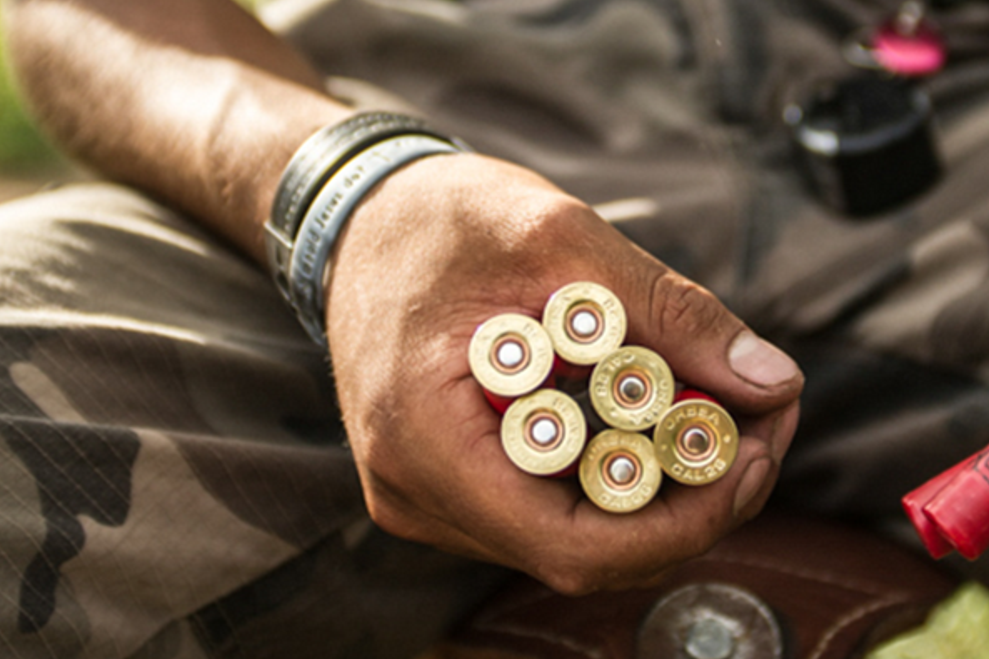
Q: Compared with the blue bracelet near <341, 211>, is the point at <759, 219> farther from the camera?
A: yes
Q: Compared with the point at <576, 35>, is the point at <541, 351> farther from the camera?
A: no
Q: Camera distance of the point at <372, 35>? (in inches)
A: 20.2 inches
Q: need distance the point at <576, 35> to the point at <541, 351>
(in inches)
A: 7.9 inches
